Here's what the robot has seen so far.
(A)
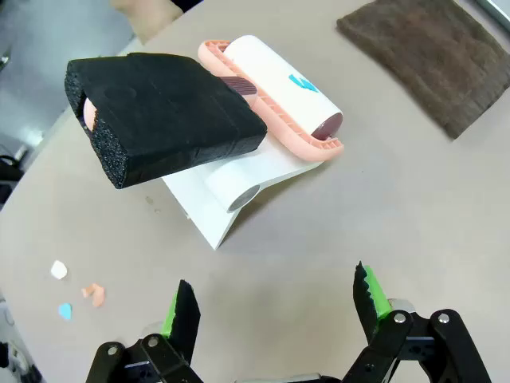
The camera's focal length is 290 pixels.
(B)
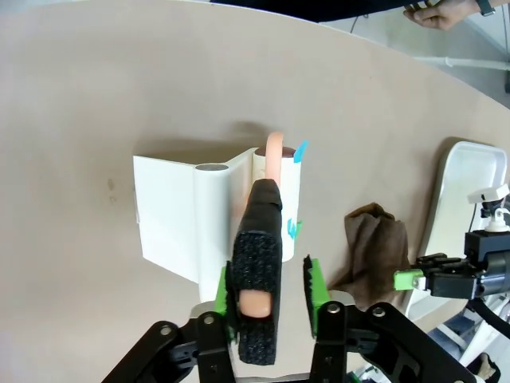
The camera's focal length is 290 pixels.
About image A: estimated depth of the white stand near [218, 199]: 0.160 m.
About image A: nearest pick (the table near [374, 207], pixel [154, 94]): Pixel [154, 94].
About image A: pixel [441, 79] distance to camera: 0.217 m.
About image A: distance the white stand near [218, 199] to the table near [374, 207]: 0.138 m.
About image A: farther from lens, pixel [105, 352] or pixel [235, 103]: Pixel [235, 103].
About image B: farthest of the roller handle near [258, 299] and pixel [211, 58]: Pixel [211, 58].
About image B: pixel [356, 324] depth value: 0.101 m.
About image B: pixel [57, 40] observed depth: 0.175 m.
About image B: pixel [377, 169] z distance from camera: 0.358 m.
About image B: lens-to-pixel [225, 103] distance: 0.257 m.
